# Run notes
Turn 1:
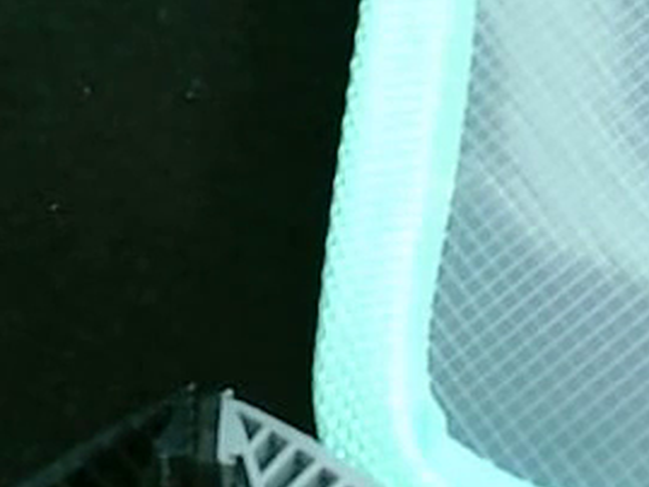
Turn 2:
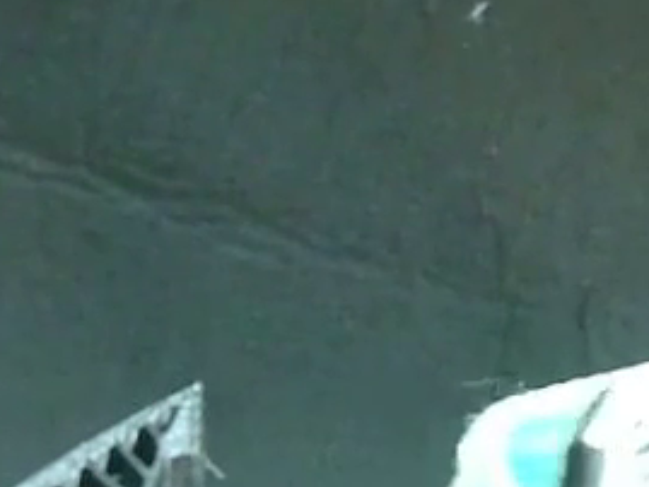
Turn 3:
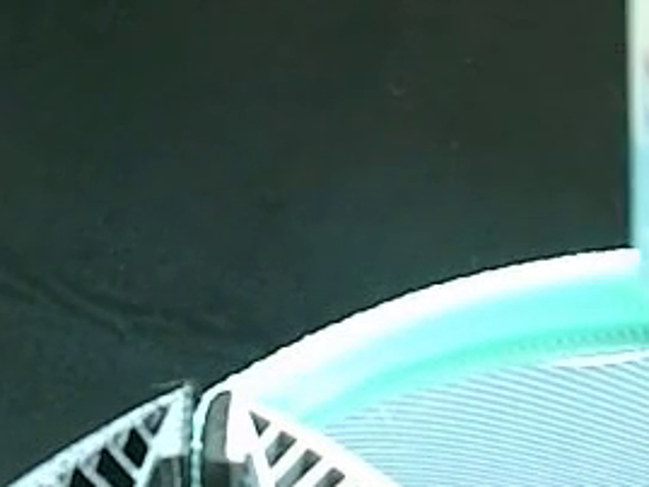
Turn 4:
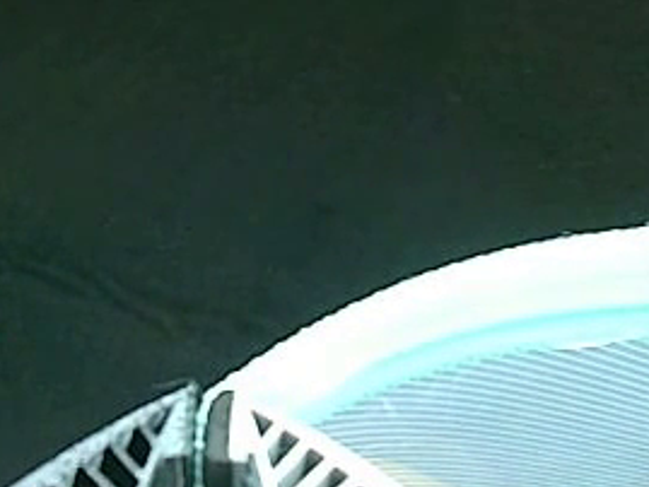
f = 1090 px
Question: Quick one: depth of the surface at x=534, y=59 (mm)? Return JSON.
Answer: {"value_mm": 456}

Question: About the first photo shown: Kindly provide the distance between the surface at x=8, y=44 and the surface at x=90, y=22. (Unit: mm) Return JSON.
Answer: {"value_mm": 13}

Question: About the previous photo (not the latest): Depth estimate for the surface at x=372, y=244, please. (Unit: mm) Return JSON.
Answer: {"value_mm": 426}

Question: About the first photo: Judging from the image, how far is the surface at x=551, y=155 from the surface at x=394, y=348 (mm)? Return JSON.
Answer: {"value_mm": 36}

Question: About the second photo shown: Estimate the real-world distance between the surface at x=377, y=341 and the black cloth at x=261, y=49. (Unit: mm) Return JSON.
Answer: {"value_mm": 87}

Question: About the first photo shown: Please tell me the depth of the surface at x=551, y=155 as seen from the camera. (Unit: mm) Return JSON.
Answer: {"value_mm": 153}

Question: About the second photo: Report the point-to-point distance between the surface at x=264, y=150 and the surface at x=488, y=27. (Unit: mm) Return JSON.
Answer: {"value_mm": 73}

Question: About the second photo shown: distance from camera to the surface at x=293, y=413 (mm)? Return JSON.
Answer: {"value_mm": 298}

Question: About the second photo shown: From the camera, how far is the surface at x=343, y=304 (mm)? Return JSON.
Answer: {"value_mm": 302}

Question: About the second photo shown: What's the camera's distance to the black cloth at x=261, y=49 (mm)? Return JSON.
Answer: {"value_mm": 305}

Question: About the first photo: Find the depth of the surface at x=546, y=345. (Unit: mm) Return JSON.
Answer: {"value_mm": 153}

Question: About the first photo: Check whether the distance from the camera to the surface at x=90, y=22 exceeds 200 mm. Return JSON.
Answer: {"value": false}

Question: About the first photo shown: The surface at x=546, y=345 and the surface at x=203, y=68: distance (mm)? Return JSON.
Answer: {"value_mm": 64}

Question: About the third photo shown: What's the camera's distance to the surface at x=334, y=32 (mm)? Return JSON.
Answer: {"value_mm": 471}

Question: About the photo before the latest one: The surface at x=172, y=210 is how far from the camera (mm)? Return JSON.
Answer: {"value_mm": 431}

